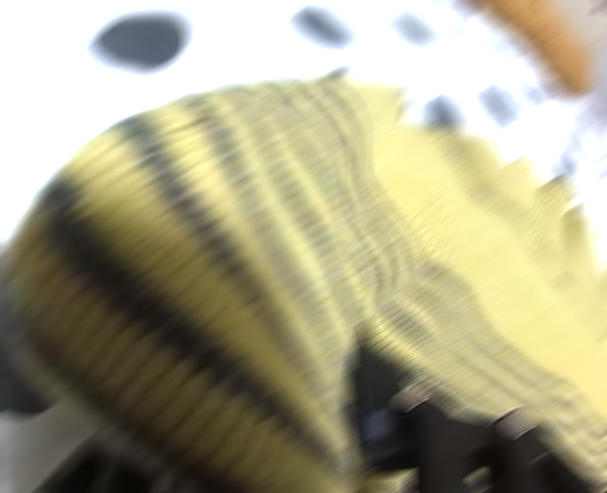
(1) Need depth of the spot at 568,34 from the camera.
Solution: approximately 28.0 inches
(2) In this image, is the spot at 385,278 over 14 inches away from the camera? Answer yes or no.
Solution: no
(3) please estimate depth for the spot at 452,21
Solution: approximately 19.1 inches
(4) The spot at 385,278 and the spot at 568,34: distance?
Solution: approximately 45.8 inches
